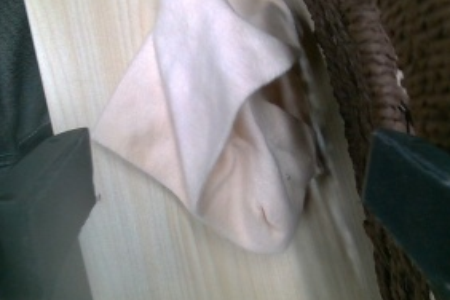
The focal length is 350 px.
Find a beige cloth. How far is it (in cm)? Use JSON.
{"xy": [203, 120], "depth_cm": 14.6}
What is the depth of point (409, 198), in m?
0.07
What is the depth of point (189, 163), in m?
0.15
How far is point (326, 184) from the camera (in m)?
0.18
